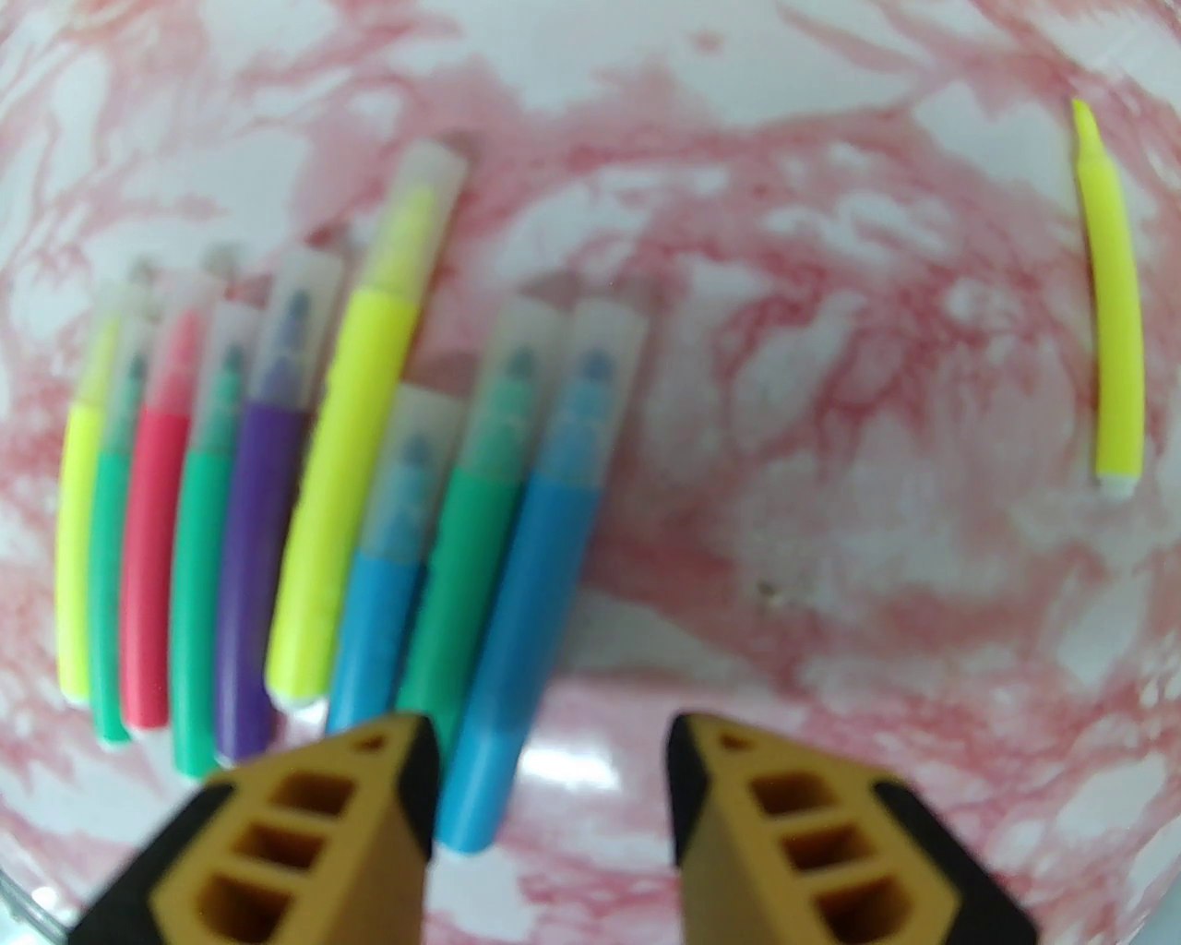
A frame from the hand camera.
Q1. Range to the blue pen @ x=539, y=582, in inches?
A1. 4.6 inches

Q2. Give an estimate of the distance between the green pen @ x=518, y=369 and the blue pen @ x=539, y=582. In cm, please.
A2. 4.2 centimetres

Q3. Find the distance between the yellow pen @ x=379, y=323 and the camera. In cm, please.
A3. 12.2 centimetres

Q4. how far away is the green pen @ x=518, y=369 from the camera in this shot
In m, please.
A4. 0.123 metres

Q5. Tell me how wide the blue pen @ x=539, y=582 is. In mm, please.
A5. 15 millimetres

